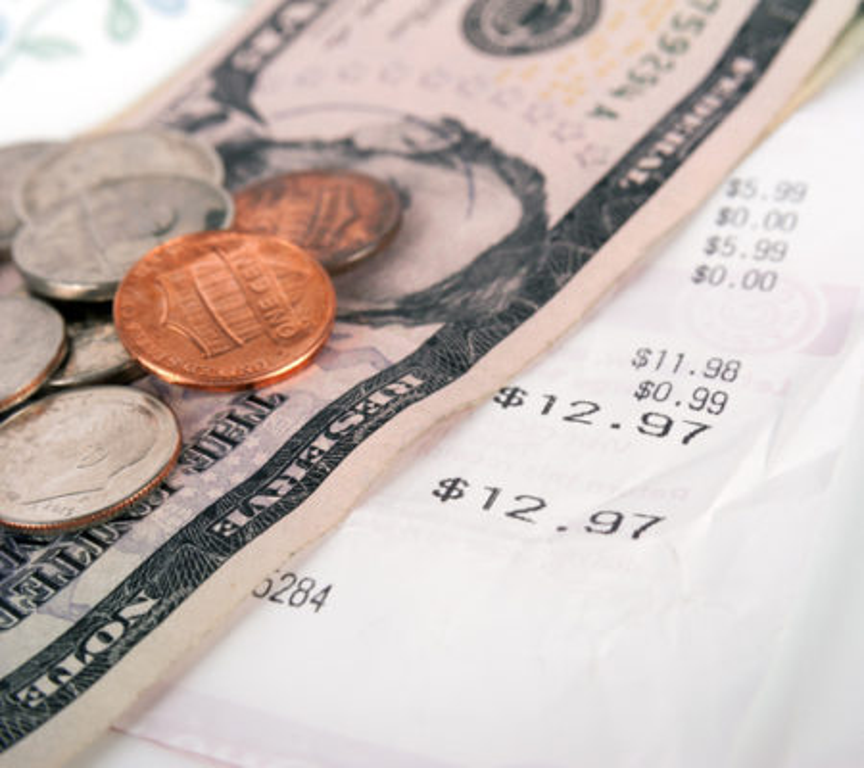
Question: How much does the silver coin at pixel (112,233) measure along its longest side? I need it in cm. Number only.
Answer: 2.0

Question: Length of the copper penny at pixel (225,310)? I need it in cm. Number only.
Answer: 1.9

